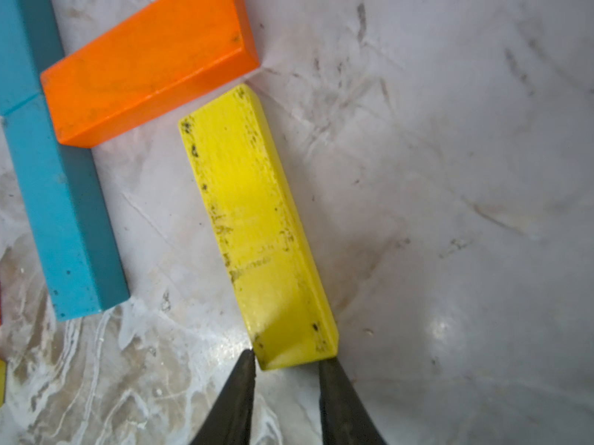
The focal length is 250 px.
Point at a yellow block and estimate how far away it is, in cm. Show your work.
Position in the image: (230, 147)
Opposite edges: (214, 100), (303, 363)
Span in pixels = √((303 − 214)² + (363 − 100)²) = 278 px
True span ≈ 8.7 cm
Depth = focal length × true span ÷ span in pixels = 250 × 8.7 ÷ 278 = 7.8 cm
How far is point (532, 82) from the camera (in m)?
0.07
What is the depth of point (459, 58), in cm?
7.7
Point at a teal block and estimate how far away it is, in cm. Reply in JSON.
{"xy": [56, 175], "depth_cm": 10.5}
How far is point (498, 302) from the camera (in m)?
0.08
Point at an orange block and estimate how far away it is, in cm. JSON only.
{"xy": [180, 48], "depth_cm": 8.6}
